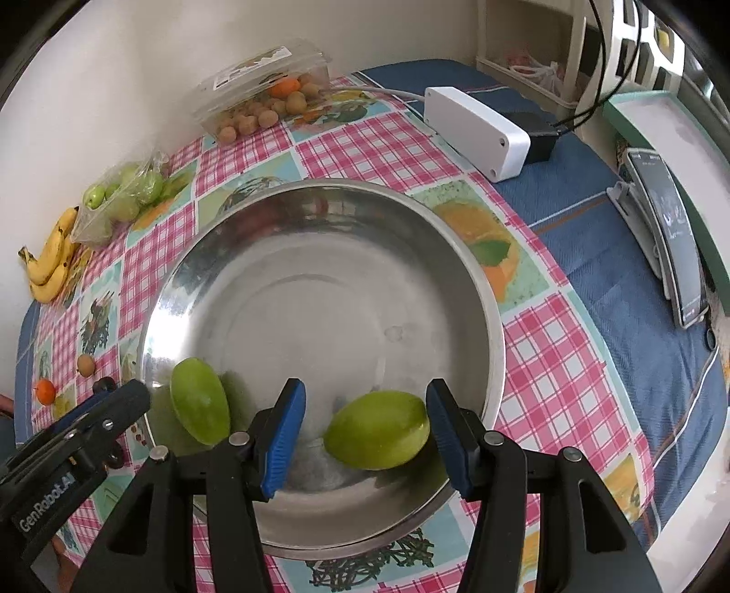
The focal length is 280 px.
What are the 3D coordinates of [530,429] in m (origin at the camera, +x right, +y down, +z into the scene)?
(0.094, 0.065, 0.127)

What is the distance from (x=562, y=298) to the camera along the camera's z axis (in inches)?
5.95

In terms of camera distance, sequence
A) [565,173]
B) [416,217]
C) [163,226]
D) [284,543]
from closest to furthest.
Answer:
[284,543] < [416,217] < [565,173] < [163,226]

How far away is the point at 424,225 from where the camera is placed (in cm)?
15.3

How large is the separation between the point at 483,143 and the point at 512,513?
236mm

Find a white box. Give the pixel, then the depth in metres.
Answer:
(475,130), 0.179 metres

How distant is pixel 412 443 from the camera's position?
4.48 inches

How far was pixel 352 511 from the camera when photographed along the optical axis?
12.1 centimetres

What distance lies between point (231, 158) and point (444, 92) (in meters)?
0.24

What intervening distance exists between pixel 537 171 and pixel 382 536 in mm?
292

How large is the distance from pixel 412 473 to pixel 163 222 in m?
0.33

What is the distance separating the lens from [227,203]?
0.23 metres

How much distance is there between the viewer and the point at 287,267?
191 mm

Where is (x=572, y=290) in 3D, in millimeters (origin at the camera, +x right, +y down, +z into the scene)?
(142, -15, 152)

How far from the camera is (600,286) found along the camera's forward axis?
14.9 cm

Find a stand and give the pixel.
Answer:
(637,226)

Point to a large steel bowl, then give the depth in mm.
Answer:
(347,201), 176 mm

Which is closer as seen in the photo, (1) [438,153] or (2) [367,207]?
(2) [367,207]

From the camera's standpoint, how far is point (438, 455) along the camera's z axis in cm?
12.1

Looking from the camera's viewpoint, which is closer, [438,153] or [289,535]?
[289,535]
